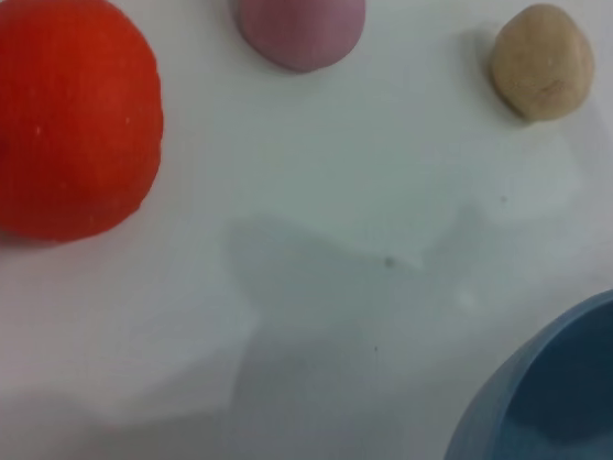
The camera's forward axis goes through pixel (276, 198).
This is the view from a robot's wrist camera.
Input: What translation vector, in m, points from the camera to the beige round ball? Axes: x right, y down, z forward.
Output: (0.145, -0.072, 0.370)
